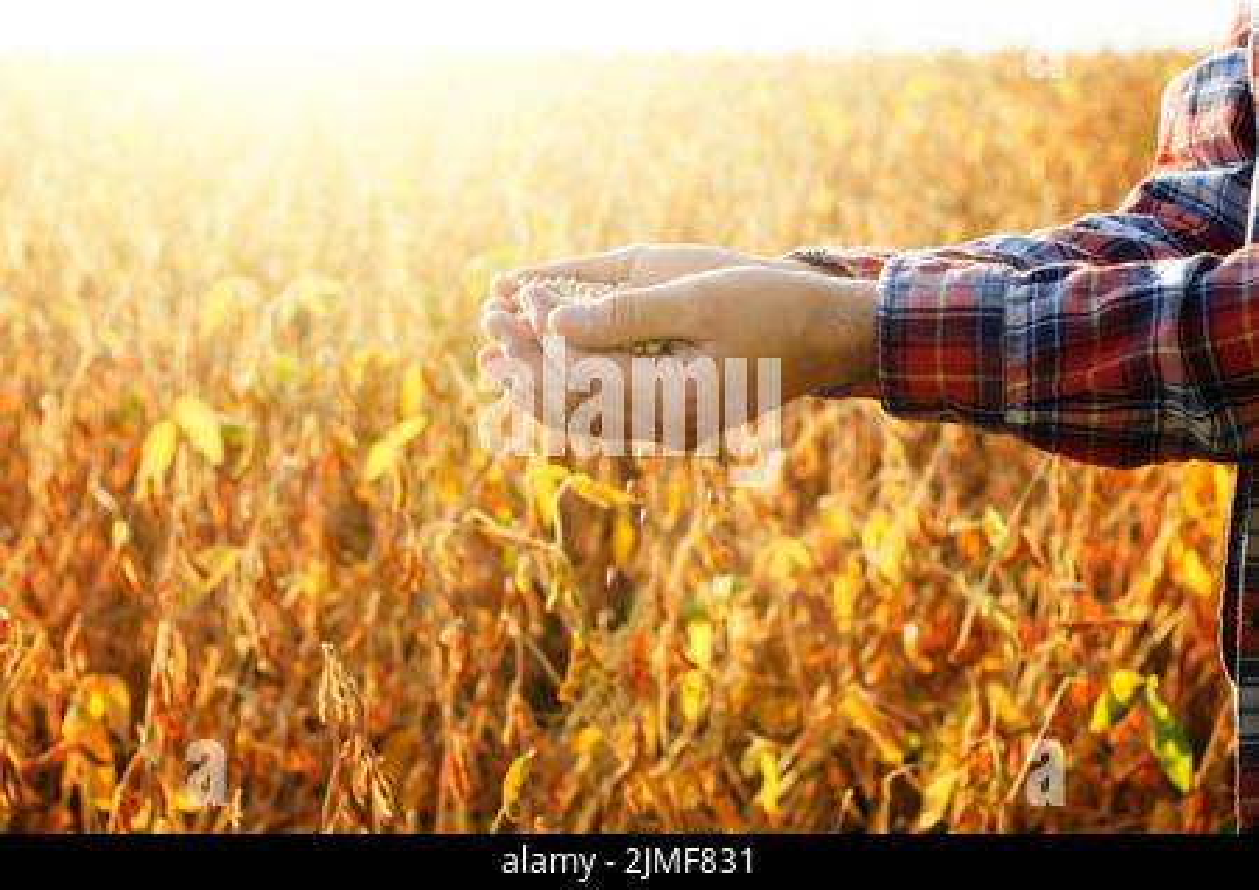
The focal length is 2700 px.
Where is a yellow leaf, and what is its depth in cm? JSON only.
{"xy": [1170, 740], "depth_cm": 146.0}
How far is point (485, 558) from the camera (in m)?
1.865
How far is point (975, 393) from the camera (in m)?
1.027
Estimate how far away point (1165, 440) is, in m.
1.017
